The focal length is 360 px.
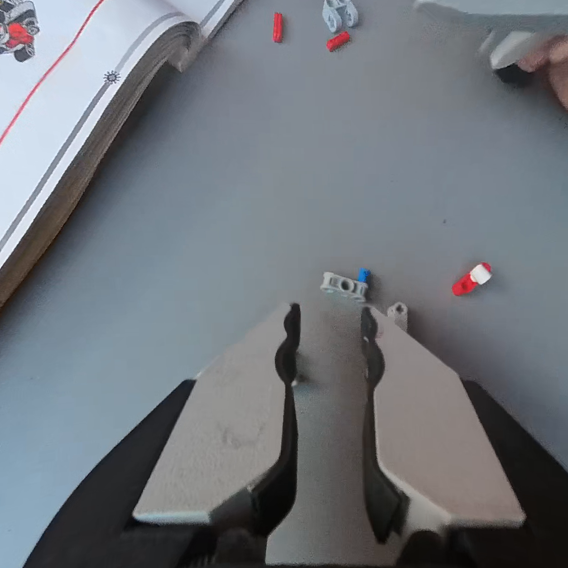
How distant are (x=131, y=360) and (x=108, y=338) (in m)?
0.013

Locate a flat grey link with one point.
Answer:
(399, 313)

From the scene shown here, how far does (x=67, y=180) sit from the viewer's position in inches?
6.72

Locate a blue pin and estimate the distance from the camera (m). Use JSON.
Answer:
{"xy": [363, 275], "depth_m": 0.181}

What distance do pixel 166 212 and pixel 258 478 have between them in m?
0.146

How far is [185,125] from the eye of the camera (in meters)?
0.200

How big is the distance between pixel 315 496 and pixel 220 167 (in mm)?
163

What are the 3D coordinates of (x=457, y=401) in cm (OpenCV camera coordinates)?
(4.2, 2.8, 7.9)

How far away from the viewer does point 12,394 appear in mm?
153

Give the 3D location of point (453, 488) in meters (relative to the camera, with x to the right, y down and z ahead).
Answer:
(0.032, 0.038, 0.059)

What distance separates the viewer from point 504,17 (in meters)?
0.127

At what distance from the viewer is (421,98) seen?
0.747 ft

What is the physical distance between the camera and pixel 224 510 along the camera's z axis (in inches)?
2.39

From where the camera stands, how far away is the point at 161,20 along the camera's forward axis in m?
0.184

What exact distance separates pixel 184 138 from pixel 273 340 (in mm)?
130

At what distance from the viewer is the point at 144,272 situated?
0.175m

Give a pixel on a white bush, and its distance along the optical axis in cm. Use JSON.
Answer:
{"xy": [482, 274], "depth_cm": 18.0}
